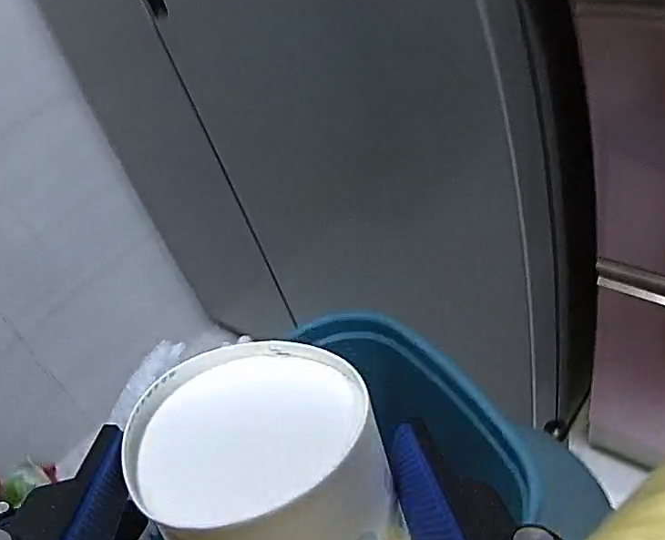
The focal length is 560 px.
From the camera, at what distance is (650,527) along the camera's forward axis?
13.0cm

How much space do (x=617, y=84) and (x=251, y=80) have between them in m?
0.443

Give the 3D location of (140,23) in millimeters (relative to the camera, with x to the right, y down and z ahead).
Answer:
(-283, -384, 763)

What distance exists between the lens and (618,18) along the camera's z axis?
42.8 centimetres

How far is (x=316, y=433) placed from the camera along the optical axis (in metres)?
0.107

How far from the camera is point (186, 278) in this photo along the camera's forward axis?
4.401ft

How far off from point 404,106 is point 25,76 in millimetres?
852

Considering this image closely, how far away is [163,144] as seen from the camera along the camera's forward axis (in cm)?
96.7

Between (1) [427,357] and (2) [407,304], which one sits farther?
(2) [407,304]

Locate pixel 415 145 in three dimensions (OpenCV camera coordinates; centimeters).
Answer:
(9.0, -13.2, 58.1)

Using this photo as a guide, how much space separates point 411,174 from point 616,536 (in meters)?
0.513

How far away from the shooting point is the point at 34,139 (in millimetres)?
1028

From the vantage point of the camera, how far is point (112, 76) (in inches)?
36.79

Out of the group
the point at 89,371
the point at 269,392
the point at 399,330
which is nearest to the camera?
the point at 269,392

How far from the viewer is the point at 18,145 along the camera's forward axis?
101.0 cm

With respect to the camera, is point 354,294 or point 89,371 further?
point 89,371

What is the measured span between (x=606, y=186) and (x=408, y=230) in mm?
245

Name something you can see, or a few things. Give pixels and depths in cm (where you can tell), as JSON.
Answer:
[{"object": "bin", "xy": [446, 387], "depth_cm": 26.6}, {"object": "foam sleeve", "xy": [155, 364]}]
